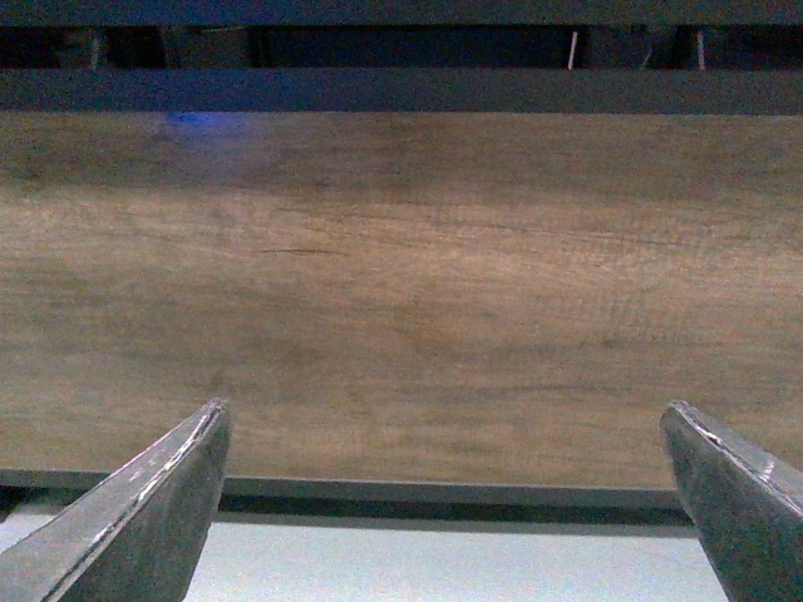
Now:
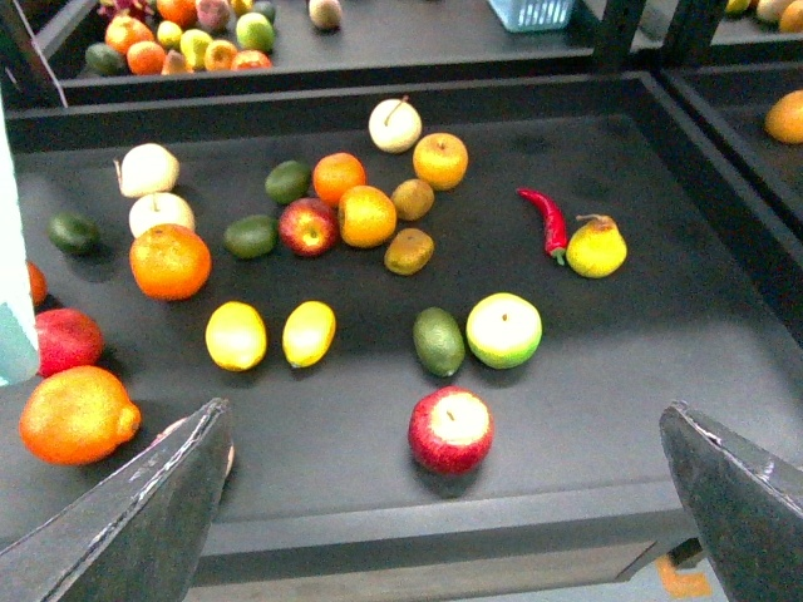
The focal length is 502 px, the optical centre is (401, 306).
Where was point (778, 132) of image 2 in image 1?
out of view
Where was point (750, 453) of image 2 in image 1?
on the gripper
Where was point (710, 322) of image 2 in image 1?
hidden
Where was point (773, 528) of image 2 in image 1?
on the gripper
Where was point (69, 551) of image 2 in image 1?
on the gripper
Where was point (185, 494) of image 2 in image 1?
on the gripper
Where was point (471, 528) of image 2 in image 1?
out of view
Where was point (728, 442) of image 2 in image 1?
on the gripper
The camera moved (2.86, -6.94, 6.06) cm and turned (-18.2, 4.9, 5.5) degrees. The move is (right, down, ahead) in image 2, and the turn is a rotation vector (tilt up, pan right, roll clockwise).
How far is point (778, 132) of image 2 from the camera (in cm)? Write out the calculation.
Same point in image 1: out of view, so can't triangulate
Depth by eye ≈ 88.4 cm
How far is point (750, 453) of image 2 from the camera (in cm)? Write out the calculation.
Same point in image 1: it moves with the camera, so can't triangulate
Depth by eye ≈ 8.0 cm
